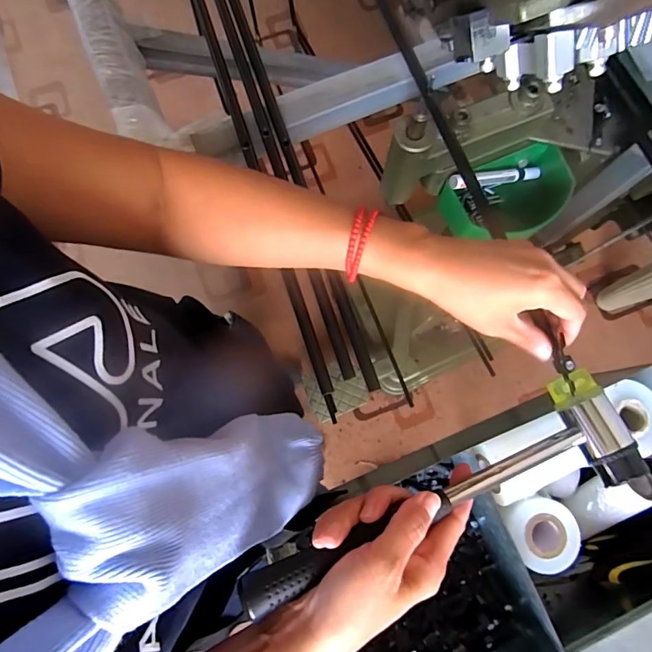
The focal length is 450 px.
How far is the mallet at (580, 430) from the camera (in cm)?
28.6
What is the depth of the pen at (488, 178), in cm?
53.4
